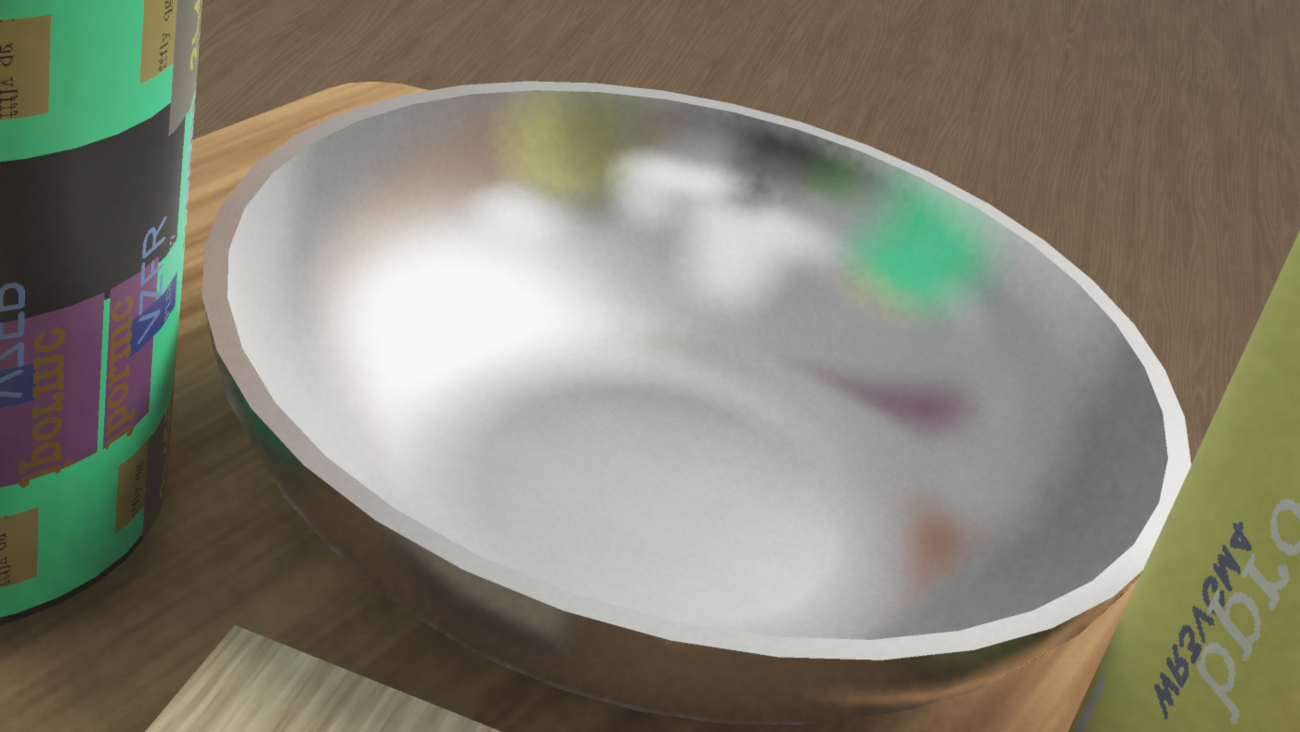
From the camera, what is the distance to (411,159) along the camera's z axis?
275 millimetres

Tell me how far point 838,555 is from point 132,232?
0.359ft

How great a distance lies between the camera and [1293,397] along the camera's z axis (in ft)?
0.544

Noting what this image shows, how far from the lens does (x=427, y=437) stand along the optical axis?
0.259m

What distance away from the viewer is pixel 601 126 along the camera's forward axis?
0.956 ft

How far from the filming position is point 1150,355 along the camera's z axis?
0.256 metres

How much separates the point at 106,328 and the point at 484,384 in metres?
0.082

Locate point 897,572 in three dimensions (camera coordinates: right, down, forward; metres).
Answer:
(0.035, 0.029, 0.255)

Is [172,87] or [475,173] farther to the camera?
[475,173]

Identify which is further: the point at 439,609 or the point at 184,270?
the point at 184,270

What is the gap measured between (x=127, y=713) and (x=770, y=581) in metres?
0.086

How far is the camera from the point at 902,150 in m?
2.124

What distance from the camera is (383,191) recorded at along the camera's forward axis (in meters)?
0.272

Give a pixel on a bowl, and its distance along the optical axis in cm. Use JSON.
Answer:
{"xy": [687, 398], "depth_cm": 28.0}

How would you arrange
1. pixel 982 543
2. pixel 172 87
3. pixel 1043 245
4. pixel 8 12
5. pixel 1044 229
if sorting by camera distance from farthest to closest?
pixel 1044 229, pixel 1043 245, pixel 982 543, pixel 172 87, pixel 8 12

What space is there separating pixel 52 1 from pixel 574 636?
0.081m

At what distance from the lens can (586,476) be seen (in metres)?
0.259

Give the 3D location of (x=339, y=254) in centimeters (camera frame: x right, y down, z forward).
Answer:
(-4.5, -1.6, 26.4)
